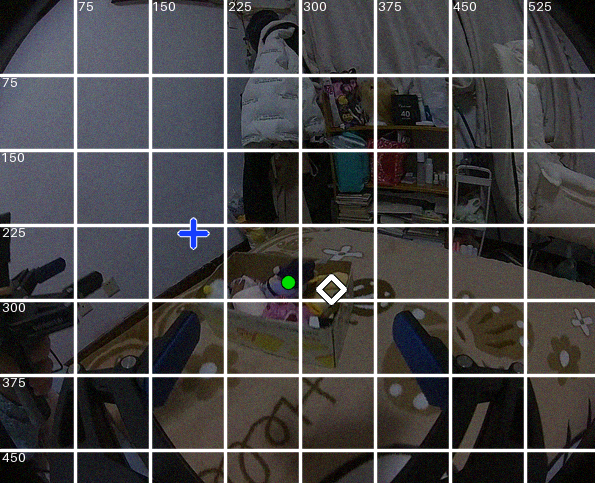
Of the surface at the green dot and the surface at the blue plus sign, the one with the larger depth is the surface at the blue plus sign.
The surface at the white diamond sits 36.9 centimeters from the camera.
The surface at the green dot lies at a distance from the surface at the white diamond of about 8.0 centimeters.
